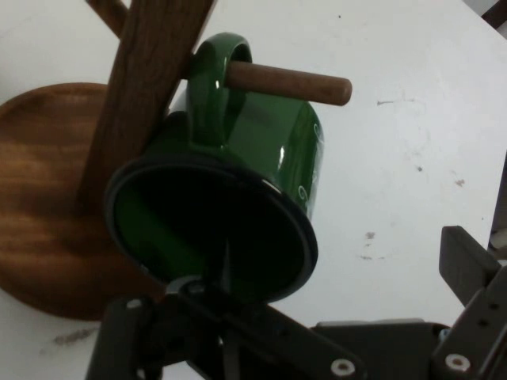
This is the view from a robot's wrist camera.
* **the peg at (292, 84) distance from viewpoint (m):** 0.170
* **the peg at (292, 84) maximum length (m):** 0.044
